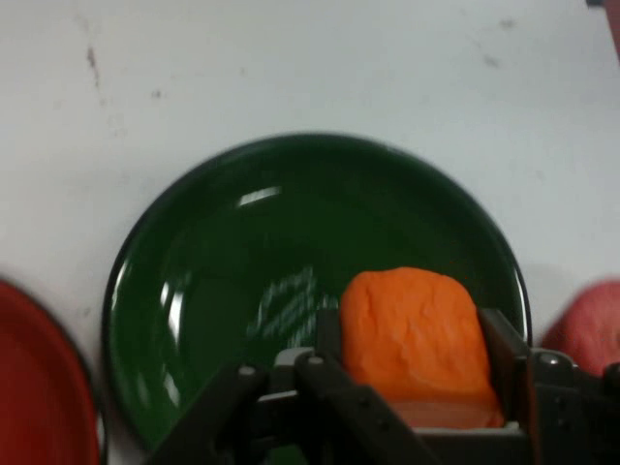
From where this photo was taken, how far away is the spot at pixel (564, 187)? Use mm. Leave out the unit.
361
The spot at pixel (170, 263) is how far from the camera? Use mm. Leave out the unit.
326
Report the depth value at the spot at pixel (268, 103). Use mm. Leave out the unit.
391
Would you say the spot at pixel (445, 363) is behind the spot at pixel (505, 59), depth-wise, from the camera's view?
nope
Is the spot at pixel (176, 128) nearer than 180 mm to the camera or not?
nope
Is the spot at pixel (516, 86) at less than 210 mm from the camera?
nope
